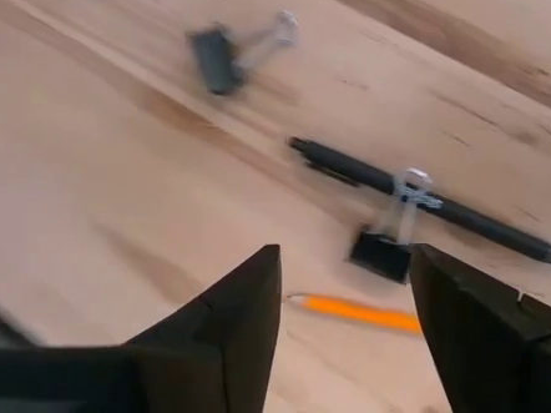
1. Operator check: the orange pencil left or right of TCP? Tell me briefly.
Right.
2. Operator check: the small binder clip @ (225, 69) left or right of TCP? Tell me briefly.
Left.
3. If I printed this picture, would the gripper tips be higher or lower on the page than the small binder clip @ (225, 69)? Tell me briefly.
In the picture, the gripper tips appear lower than the small binder clip @ (225, 69).
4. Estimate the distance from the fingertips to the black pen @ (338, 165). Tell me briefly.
That's about 99 mm.
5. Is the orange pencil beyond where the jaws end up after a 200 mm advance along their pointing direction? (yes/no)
No
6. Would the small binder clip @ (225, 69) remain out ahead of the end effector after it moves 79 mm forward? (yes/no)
Yes
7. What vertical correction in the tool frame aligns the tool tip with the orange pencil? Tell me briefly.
Target offset 84 mm down.
